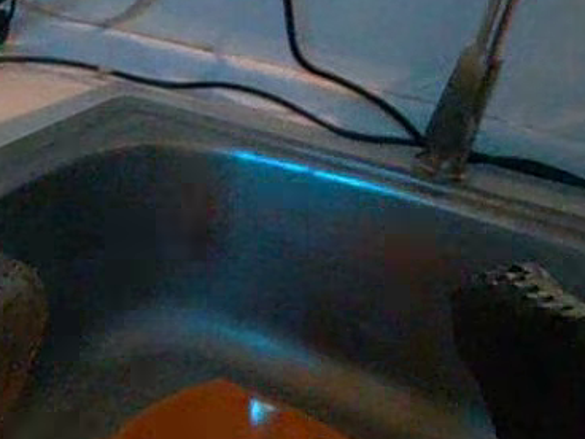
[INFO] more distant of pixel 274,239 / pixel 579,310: pixel 274,239
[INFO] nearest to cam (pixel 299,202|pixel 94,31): pixel 299,202
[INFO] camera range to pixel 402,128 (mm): 527
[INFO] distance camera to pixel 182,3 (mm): 541
